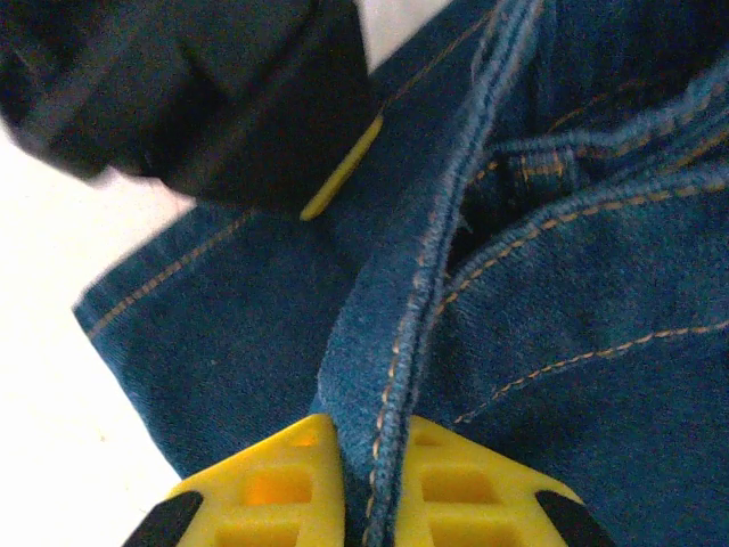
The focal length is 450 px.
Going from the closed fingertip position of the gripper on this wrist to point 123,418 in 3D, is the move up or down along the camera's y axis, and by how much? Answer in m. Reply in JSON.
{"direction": "down", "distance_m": 0.024}

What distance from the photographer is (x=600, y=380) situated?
136mm

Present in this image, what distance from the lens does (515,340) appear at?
13.2 centimetres

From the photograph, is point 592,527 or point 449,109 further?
point 449,109

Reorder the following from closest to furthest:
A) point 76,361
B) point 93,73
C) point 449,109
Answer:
point 93,73, point 449,109, point 76,361

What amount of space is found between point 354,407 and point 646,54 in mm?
134

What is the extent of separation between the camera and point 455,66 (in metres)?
0.153

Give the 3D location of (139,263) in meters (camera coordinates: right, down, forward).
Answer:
(-0.080, -0.004, 0.162)

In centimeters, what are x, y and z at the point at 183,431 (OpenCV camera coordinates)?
(-6.2, 5.6, 15.8)

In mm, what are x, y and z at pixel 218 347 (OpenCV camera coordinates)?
(-50, 25, 158)

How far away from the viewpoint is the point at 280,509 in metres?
0.060

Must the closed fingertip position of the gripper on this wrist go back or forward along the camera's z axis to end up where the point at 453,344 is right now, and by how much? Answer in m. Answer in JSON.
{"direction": "forward", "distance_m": 0.035}

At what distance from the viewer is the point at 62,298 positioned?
0.619ft

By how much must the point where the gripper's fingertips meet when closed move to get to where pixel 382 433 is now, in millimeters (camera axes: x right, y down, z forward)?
(2, -12, -27)

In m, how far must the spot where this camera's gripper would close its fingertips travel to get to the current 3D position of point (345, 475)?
0.021

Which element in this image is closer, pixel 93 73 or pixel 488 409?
pixel 93 73

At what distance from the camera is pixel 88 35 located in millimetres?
61

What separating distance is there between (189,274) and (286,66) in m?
0.094

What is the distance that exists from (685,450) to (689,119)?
0.096 meters

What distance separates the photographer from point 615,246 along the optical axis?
4.89 inches

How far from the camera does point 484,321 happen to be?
129 mm

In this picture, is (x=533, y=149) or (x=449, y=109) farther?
(x=449, y=109)

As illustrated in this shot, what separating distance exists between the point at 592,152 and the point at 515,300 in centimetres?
4.7

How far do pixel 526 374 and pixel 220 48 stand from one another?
11.8cm

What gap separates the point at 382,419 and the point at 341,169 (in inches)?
3.21

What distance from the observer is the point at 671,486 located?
134 millimetres

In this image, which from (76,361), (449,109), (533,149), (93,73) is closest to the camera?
(93,73)
